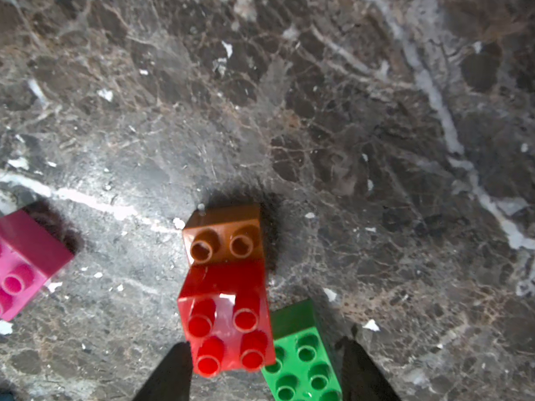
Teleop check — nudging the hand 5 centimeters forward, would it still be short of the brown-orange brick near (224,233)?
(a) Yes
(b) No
b
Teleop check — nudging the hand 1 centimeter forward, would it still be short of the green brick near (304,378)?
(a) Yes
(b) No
a
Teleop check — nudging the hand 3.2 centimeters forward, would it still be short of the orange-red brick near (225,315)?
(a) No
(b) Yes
a
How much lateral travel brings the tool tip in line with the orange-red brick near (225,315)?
Left: 1.4 centimeters
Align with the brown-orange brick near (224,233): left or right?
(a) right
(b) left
b
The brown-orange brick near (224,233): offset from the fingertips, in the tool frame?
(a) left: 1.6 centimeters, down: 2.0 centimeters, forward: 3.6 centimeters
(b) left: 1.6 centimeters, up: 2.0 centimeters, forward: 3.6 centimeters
b
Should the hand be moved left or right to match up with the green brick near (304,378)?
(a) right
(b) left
a
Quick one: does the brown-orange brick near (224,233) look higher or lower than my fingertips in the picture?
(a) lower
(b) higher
b
